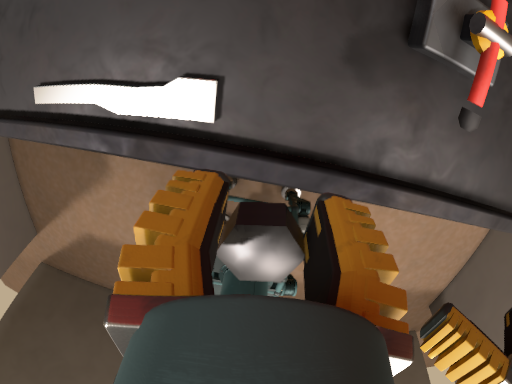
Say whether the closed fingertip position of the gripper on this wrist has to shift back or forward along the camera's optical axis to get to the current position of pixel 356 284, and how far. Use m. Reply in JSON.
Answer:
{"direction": "back", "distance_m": 0.046}

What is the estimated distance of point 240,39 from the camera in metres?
0.271

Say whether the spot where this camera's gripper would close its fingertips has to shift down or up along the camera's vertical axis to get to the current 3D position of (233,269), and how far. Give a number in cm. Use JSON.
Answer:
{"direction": "down", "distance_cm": 2.4}

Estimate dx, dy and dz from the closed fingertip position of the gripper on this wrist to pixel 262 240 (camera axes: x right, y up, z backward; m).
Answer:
(-0.003, -0.007, 0.006)

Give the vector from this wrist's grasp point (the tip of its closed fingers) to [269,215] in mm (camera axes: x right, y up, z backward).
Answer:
(1, 4, -1)

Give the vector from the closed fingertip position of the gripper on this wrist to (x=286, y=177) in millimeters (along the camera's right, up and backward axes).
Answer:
(33, 33, -213)

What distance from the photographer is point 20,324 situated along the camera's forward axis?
51.82 inches

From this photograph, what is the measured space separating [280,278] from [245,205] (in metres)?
0.041

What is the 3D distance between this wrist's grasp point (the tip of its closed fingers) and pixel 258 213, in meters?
0.006

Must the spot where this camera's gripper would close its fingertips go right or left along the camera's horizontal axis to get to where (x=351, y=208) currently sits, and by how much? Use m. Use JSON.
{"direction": "right", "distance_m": 0.036}

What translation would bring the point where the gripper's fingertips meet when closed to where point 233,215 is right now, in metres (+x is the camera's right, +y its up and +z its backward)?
(-0.016, 0.003, -0.009)

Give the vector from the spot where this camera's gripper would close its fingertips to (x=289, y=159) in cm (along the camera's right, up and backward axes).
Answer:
(3.7, 5.5, -20.8)

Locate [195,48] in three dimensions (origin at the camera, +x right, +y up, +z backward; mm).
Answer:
(-74, 175, -279)

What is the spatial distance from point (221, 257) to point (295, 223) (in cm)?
4.0

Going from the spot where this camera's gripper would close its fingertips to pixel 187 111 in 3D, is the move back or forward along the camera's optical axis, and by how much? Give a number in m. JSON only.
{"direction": "forward", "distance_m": 0.192}

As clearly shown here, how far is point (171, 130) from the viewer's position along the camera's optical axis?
33.8 centimetres

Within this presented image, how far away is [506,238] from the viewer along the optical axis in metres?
1.144

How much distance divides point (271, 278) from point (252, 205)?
0.037 meters

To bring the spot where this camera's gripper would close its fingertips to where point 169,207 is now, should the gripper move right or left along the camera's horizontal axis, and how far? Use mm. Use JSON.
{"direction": "left", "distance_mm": 36}

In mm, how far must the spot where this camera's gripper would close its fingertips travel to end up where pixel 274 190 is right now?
1173
